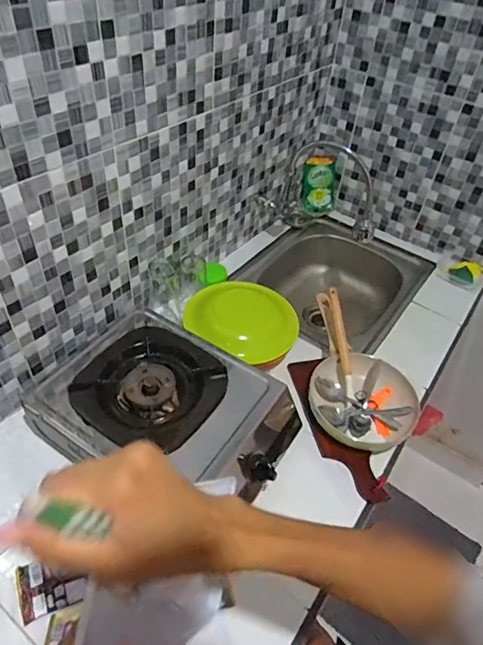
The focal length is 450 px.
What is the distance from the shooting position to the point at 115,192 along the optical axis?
0.759 metres

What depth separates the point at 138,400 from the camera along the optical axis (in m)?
0.726

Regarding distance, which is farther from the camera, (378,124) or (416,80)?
(378,124)

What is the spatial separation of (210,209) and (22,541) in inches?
33.31

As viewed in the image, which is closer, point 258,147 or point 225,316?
point 225,316

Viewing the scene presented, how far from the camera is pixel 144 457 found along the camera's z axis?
29.1 cm

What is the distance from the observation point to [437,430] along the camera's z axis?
158.6cm

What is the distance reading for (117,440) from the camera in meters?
0.670

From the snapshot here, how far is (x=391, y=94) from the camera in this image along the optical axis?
42.93 inches

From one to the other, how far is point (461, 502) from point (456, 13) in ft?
4.826

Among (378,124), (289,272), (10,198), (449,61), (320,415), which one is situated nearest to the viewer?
(10,198)

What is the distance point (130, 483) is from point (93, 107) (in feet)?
1.865

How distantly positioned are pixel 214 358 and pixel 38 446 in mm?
327

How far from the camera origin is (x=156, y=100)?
0.738 metres

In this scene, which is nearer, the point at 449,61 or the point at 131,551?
the point at 131,551

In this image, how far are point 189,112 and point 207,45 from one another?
0.109m

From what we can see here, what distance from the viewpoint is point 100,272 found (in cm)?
82.6

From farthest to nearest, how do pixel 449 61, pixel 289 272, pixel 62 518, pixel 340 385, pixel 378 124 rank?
pixel 289 272 > pixel 378 124 > pixel 449 61 > pixel 340 385 > pixel 62 518

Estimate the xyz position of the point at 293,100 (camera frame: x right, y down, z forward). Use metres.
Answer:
(0.123, -0.529, 1.073)

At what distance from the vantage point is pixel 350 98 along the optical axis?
1.152m

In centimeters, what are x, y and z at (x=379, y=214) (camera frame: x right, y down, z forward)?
(39.4, -31.0, 128.5)

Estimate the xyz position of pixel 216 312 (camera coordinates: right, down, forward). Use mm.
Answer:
(-50, -21, 898)

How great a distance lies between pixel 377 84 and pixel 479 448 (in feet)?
3.986
